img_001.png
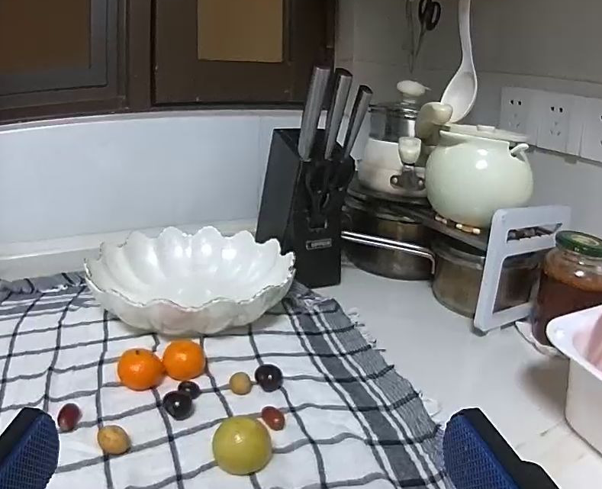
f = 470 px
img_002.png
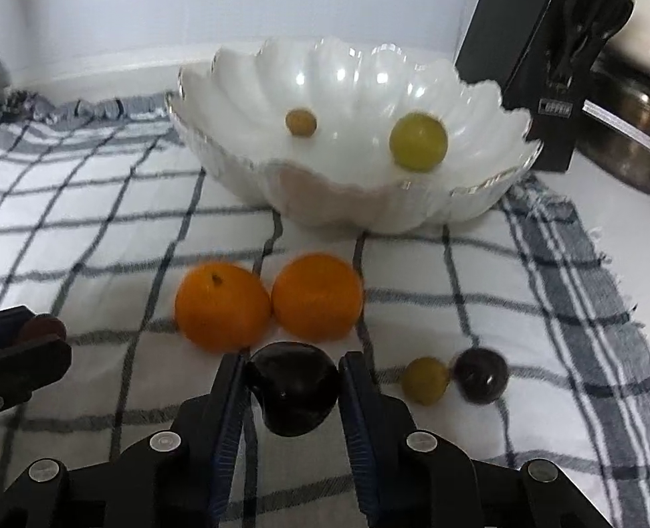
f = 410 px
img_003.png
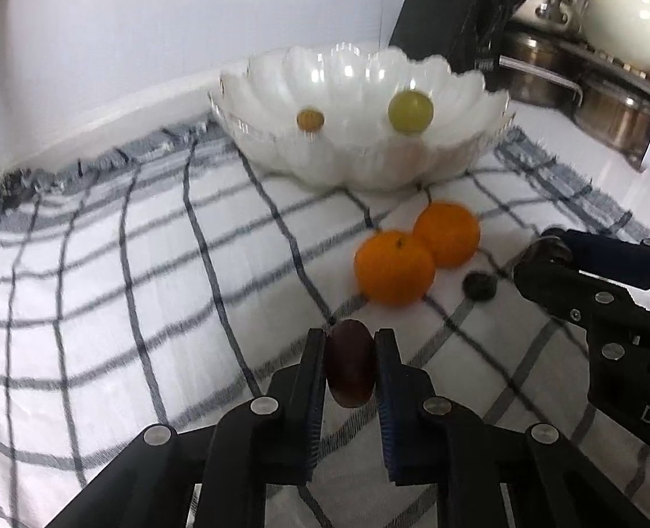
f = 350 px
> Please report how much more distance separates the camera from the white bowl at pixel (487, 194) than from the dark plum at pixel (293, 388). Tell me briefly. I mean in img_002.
Roughly 113 mm.
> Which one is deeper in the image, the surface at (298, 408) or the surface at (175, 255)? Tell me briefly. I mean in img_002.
The more distant is the surface at (175, 255).
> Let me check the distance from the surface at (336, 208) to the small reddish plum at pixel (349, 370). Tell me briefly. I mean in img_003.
Close to 181 mm.
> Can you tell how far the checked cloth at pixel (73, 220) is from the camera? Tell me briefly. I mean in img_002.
Looks like 266 mm.
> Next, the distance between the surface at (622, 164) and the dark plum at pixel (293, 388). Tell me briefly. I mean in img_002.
Around 468 mm.
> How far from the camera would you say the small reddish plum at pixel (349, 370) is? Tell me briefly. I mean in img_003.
Close to 110 mm.
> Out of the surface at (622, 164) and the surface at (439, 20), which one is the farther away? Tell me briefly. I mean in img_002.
I think the surface at (439, 20).
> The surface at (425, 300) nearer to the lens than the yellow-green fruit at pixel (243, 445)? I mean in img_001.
No
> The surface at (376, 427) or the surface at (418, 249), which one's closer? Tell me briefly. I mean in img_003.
The surface at (376, 427) is closer to the camera.
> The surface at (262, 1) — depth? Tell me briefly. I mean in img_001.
I'd say 827 mm.
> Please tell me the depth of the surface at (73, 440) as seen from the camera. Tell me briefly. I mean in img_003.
Around 145 mm.
